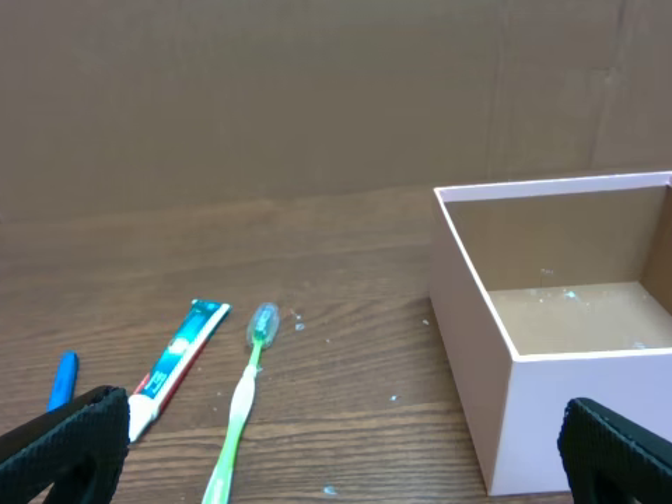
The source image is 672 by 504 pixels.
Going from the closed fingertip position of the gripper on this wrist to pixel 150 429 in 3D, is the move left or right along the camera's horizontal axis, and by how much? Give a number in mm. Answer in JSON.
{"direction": "left", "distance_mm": 123}

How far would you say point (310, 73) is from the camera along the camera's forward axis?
54.2 centimetres

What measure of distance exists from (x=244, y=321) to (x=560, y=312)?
26.3 cm

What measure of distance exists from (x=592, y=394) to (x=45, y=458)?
20.7 centimetres

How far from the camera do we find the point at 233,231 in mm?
542

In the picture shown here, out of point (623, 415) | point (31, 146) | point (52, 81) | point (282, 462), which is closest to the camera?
point (623, 415)

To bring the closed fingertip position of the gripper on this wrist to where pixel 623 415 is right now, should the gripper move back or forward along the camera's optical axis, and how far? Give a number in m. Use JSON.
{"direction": "forward", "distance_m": 0.110}

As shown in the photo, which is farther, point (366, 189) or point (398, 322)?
point (366, 189)

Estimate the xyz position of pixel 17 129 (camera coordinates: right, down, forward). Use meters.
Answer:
(-0.393, -0.151, 0.561)

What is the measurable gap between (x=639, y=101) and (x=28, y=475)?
709 millimetres

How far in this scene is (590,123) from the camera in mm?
589

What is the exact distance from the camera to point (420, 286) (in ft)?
1.357

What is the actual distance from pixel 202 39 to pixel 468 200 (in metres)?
0.366

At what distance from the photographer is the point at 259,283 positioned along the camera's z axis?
0.441 metres

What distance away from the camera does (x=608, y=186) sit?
1.136 feet

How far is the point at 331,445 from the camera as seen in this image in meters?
0.279

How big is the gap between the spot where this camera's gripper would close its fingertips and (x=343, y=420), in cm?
21.2

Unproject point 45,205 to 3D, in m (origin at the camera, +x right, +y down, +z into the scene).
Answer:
(-0.391, -0.063, 0.613)

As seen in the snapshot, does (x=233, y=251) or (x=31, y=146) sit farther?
(x=31, y=146)

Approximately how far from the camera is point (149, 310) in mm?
419

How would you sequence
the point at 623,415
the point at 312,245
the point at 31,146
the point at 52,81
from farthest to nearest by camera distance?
1. the point at 31,146
2. the point at 52,81
3. the point at 312,245
4. the point at 623,415

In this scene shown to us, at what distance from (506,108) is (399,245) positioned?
24.9 centimetres

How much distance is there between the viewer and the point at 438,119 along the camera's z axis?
1.895ft

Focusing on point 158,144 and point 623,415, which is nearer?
point 623,415

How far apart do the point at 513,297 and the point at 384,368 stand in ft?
0.450

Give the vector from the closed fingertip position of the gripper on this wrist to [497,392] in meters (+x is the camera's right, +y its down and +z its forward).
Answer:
(0.078, 0.035, 0.124)

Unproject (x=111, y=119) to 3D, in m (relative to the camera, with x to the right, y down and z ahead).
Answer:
(-0.276, -0.162, 0.560)
